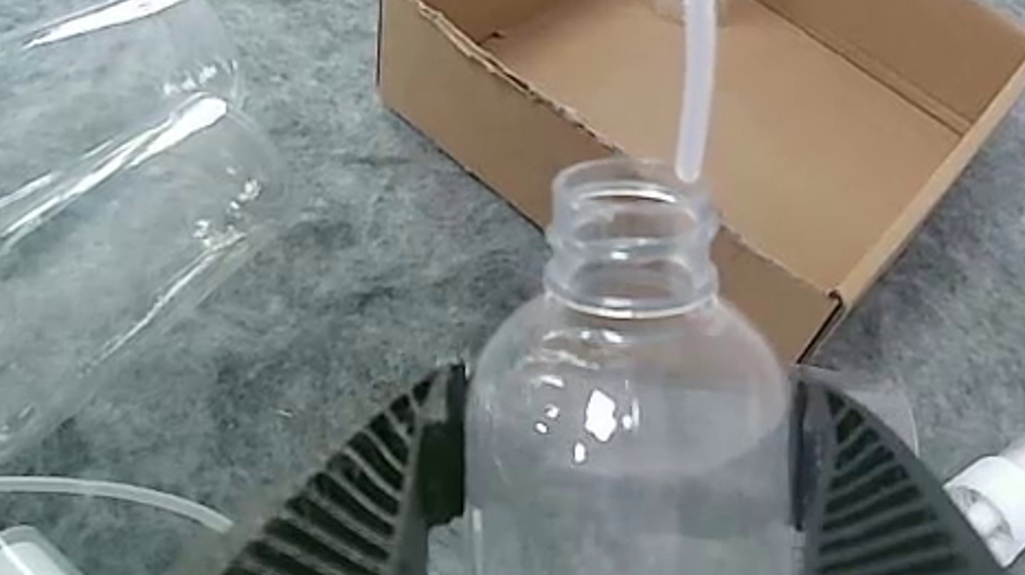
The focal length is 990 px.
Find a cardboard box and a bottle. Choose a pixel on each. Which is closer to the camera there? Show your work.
Cardboard box: pixel (865, 75), depth ≈ 38.1 cm
Bottle: pixel (626, 402), depth ≈ 11.7 cm
Comparison: 11.7 < 38.1
Closer to the camera: bottle
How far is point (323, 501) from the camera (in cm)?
9.9
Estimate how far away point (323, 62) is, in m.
0.325
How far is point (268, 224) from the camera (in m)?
0.282
